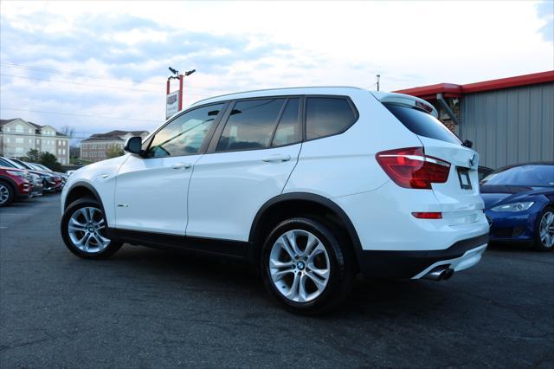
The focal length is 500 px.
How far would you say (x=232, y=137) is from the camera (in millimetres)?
4402

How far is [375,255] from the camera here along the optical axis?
3.42 meters

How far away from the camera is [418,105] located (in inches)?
164

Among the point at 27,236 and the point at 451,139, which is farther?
the point at 27,236

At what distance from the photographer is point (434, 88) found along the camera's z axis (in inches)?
531

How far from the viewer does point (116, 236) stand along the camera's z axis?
5277 mm

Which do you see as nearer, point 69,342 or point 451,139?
point 69,342

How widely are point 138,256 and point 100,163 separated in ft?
3.98

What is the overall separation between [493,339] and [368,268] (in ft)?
3.11

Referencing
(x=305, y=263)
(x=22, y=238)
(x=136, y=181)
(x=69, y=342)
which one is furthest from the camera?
(x=22, y=238)

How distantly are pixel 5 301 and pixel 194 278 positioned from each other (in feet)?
5.40

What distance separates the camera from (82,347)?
309 centimetres

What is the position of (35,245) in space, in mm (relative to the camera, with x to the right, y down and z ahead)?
(-3310, 838, 6859)

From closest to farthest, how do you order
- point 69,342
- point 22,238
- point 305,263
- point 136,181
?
1. point 69,342
2. point 305,263
3. point 136,181
4. point 22,238

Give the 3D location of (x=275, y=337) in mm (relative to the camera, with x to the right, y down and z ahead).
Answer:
(-9, 1017, 3326)

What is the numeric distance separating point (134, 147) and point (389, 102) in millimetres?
2669

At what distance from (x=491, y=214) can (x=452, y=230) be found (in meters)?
3.82

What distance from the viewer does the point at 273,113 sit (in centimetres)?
423

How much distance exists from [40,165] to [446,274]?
2561 cm

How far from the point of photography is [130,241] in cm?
513

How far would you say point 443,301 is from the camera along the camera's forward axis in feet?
14.0

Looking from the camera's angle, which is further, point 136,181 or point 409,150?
point 136,181

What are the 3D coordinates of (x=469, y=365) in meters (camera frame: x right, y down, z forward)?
(1.12, 1.05, 2.89)
